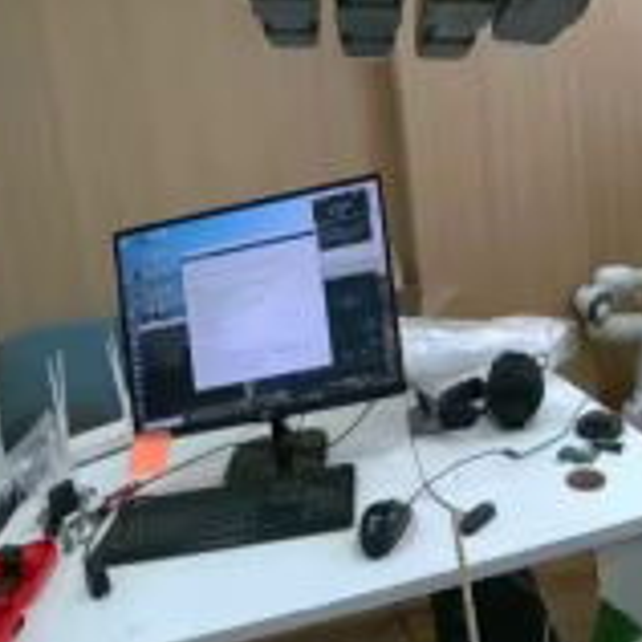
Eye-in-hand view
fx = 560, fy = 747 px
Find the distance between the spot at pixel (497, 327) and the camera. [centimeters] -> 119.3 cm
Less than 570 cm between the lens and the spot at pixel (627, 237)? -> yes
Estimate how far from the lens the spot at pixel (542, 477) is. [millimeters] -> 889 mm
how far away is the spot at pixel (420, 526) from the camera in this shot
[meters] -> 0.846 m
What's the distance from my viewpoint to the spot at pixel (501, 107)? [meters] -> 2.545 m
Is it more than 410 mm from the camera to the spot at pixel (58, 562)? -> yes
